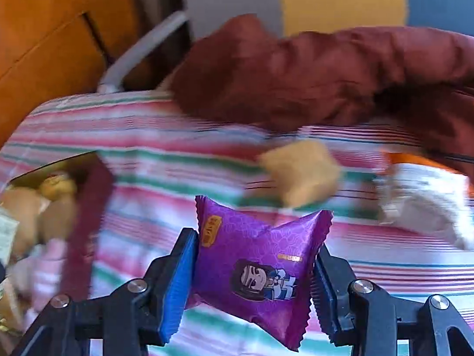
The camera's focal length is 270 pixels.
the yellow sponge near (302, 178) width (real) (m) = 0.070
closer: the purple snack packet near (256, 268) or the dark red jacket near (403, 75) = purple snack packet
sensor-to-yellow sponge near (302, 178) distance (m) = 0.256
